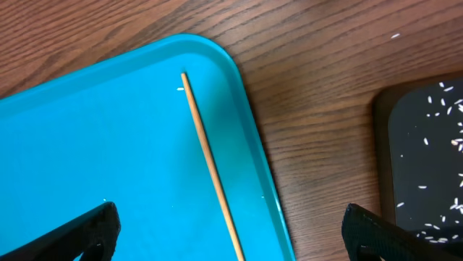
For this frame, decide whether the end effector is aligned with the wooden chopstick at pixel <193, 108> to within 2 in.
Yes.
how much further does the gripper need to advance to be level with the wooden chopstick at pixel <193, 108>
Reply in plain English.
Moving straight along its axis, the tool tip reaches the level of the wooden chopstick at pixel <193, 108> after 0.139 m.
